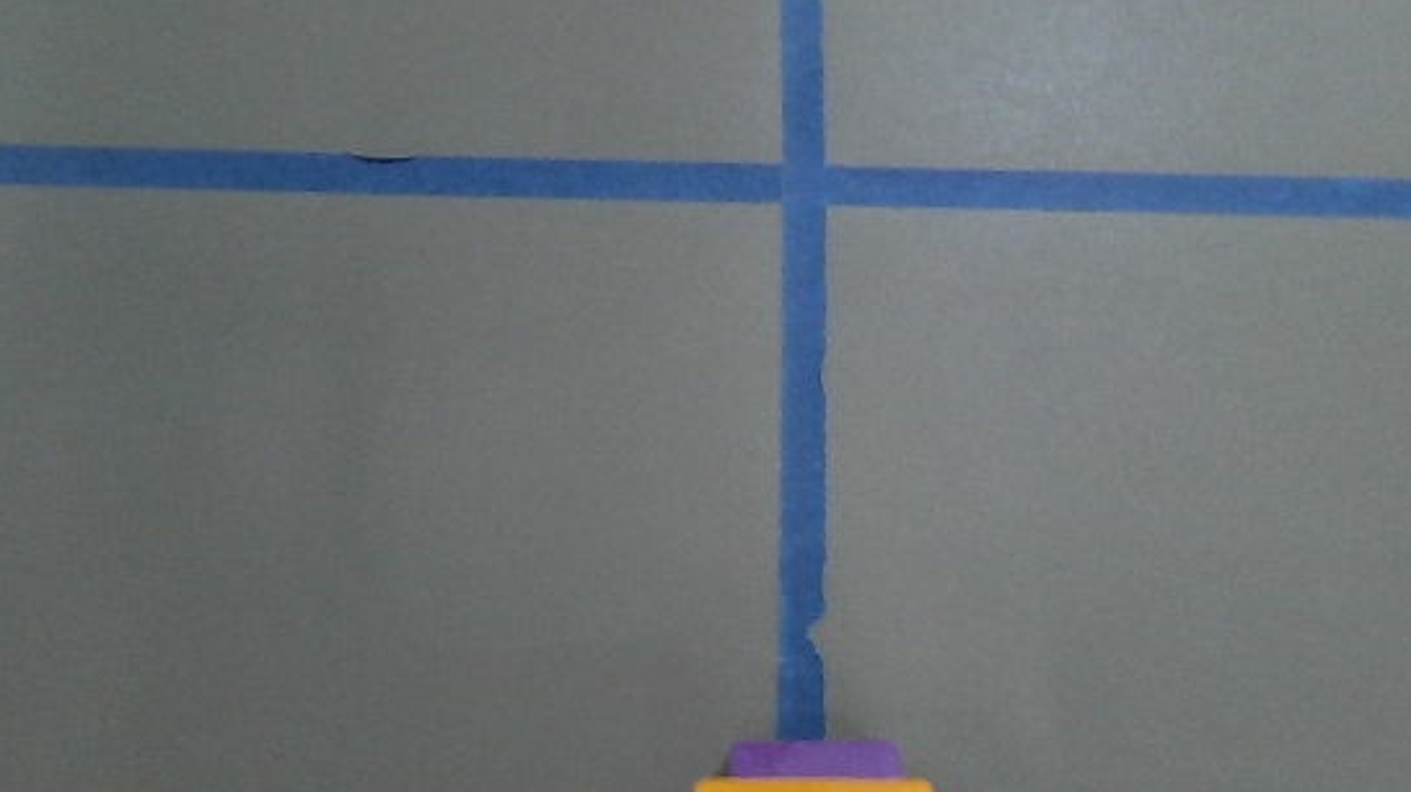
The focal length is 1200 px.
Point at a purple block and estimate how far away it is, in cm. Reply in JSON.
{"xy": [757, 759], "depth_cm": 22.1}
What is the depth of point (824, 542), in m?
0.252
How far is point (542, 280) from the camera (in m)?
0.266
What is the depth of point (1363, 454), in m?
0.260
